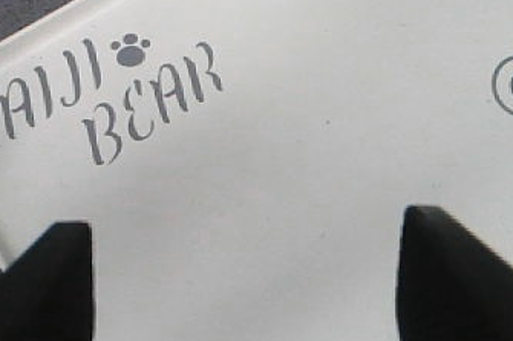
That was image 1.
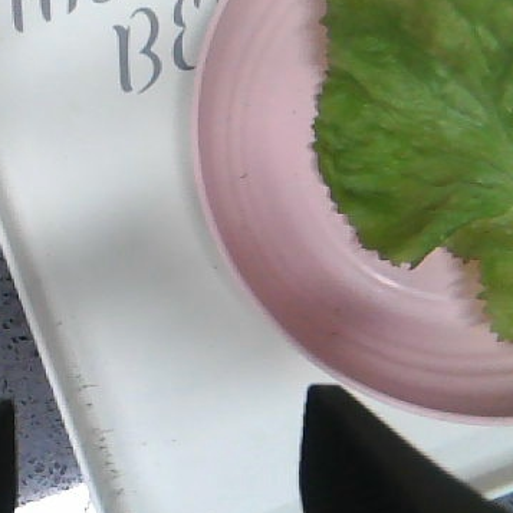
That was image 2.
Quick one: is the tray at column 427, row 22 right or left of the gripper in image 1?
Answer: right
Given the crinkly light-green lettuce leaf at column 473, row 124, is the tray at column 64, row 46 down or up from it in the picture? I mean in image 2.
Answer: up
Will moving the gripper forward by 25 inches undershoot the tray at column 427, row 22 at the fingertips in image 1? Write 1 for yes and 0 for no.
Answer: 0
